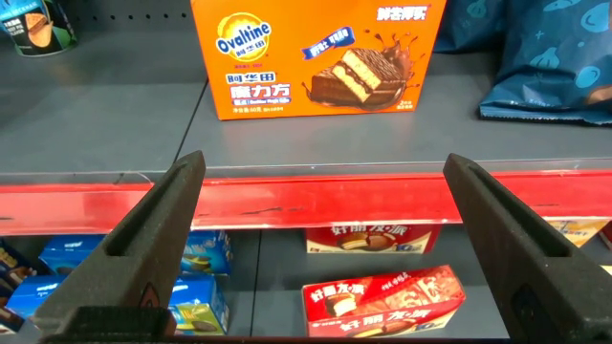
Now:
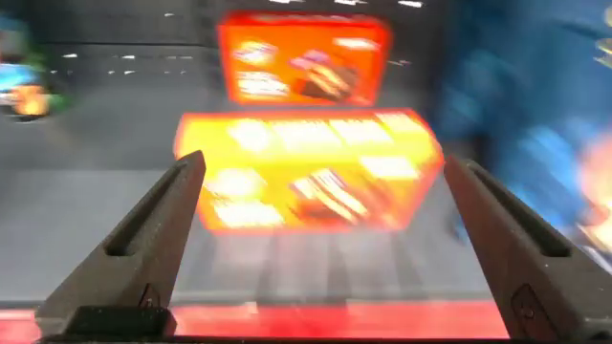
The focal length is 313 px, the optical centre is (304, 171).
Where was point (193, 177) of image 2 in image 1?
on the gripper
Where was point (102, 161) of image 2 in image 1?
[103, 79]
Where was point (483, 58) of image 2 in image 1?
out of view
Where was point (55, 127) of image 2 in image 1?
[59, 58]
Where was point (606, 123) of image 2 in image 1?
out of view
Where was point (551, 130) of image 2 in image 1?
out of view
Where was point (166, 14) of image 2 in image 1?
out of view
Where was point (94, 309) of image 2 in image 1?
on the gripper
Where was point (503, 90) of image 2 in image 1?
out of view
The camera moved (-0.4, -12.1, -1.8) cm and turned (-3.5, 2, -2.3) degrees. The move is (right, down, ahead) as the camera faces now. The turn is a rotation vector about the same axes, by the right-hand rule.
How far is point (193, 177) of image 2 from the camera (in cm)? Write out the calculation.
In image 1: it moves with the camera, so can't triangulate
Depth by eye ≈ 10.9 cm
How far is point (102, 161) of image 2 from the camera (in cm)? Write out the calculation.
In image 1: (103, 79)
Lens distortion: small
Without the rotation = (103, 79) rotated by (3.5, -2, 2.3) degrees = (87, 47)
Disparity in y = 47 - 161 = -114 px
Pixels from centre = 47 - 171 = -124 px
Depth = (focal length × move down - pixels from centre × move ahead) / disparity = (313 × (-12.1) - (-124) × (-1.8)) / (-114) = (-3787.3 - 223.2) / (-114) = -4010.5 / (-114) = 35.2 cm
